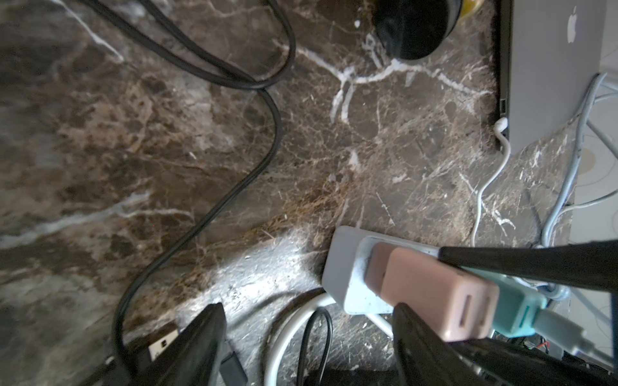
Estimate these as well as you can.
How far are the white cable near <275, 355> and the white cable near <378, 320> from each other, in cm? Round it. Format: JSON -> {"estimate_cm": 8}
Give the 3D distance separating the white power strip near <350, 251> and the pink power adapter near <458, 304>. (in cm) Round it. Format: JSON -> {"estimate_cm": 5}
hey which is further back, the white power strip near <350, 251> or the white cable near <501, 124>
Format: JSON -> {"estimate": "white cable"}
